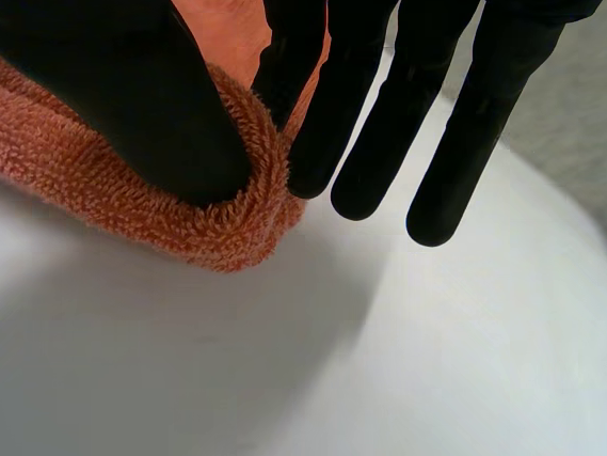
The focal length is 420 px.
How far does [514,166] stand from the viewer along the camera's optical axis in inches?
21.84

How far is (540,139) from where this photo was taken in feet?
1.928

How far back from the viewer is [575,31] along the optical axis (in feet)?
1.710

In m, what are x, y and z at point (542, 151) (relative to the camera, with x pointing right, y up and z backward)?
(0.338, 0.109, -0.592)

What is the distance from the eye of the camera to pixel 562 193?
0.599m

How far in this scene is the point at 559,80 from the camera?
1.803 feet

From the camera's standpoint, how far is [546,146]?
0.589 metres

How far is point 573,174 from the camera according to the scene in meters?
0.590

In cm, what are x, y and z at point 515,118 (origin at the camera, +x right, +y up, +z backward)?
(29.7, 15.4, -58.7)

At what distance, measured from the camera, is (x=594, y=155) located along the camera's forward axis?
570 millimetres

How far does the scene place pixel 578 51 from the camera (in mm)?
529
